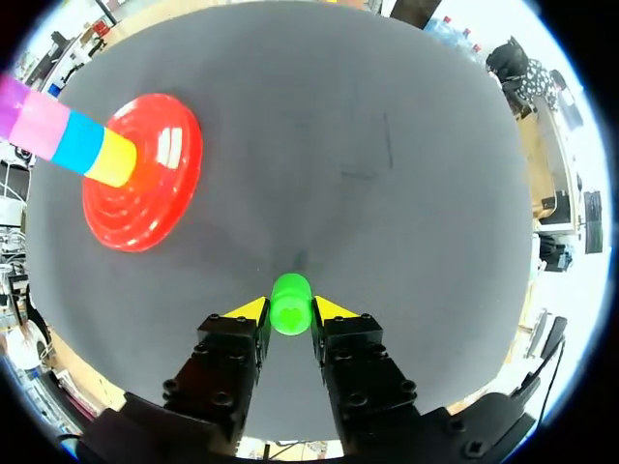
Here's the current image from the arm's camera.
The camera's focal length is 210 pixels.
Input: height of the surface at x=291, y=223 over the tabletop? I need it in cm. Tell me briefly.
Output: Its height is 0.0cm.
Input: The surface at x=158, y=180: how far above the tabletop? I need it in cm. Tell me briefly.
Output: Its height is 2.3cm.
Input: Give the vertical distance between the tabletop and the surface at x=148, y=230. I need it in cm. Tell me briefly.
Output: It's 2.2cm up.
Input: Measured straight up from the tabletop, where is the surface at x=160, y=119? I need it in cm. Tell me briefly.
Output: Its height is 2.3cm.
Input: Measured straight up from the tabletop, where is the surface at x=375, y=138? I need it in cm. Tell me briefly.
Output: It's 0.0cm up.
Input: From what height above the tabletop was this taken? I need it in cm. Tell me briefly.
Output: The camera is at 17.1cm.
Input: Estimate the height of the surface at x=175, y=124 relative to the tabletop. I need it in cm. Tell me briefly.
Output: Its height is 2.1cm.
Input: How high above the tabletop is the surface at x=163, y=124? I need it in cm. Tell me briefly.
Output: It's 2.3cm up.
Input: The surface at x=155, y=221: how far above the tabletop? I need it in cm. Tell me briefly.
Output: It's 2.2cm up.
